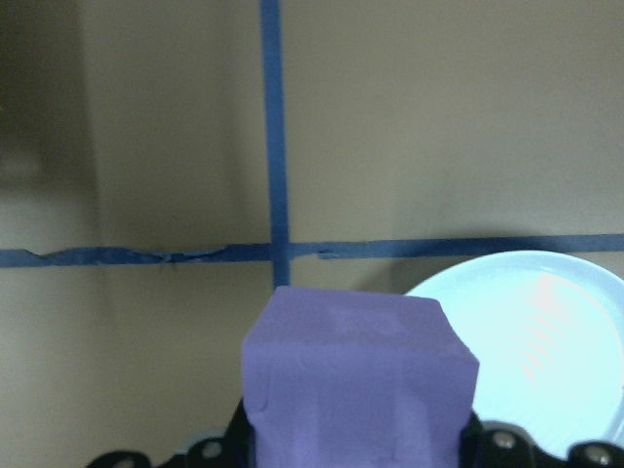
Give the pixel coordinates of the purple block. -> x=357, y=374
What's the distance to pixel x=535, y=41 from the camera position? -> 0.229 m
If I'm looking through this camera, how far away is pixel x=530, y=268? -> 0.245 m
